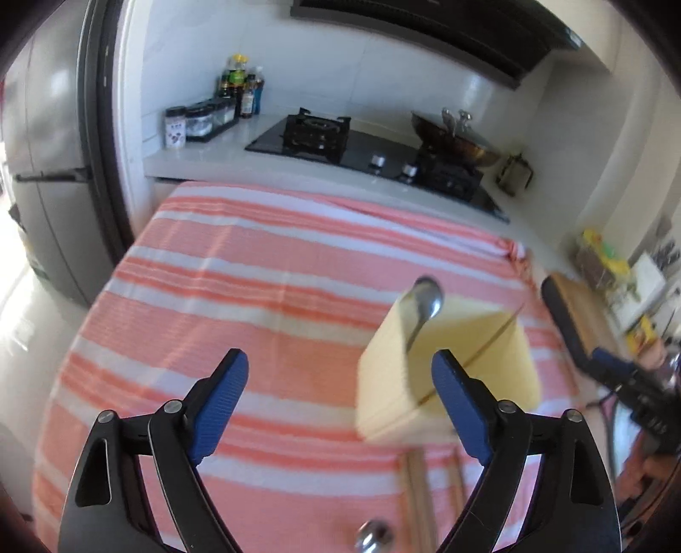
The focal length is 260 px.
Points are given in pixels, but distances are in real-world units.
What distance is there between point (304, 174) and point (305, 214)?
3.83 inches

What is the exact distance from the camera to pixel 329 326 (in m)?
0.338

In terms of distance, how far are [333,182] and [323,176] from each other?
0.099ft

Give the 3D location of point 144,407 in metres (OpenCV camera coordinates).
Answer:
(-0.209, 0.136, 0.203)

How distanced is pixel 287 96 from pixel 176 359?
0.996 m

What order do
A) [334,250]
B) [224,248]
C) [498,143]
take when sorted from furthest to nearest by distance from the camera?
[498,143], [334,250], [224,248]

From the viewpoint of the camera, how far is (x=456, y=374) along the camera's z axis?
0.092 meters

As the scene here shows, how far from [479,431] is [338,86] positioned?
1080mm

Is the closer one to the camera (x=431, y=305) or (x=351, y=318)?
(x=431, y=305)

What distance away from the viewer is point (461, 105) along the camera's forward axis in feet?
2.608

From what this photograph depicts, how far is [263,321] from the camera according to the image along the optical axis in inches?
12.52

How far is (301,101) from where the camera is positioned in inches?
33.29

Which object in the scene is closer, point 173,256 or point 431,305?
point 431,305

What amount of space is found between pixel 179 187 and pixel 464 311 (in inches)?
22.88

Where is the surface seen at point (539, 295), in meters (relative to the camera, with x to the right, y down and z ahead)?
(0.491, 0.033, 0.505)

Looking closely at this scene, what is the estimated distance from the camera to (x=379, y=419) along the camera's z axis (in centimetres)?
20.5

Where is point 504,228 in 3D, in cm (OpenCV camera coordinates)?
(44.9, -14.4, 59.8)

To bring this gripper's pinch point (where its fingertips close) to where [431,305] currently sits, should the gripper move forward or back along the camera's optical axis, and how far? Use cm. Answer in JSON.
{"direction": "forward", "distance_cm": 10.5}

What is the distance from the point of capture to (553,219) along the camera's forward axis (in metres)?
0.680

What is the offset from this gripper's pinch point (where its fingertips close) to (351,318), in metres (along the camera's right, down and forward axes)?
(0.018, 0.015, 0.224)

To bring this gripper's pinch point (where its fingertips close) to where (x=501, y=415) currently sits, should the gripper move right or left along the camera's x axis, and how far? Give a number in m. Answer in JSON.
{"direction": "right", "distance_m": 0.053}

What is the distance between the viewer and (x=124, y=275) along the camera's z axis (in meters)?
0.308

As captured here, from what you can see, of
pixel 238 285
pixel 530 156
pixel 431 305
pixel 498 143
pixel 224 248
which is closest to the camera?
pixel 431 305

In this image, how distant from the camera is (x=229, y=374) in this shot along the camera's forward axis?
9.4 cm

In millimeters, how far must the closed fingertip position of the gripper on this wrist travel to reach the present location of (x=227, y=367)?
57

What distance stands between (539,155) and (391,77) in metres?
0.669

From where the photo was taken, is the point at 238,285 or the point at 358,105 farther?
the point at 358,105
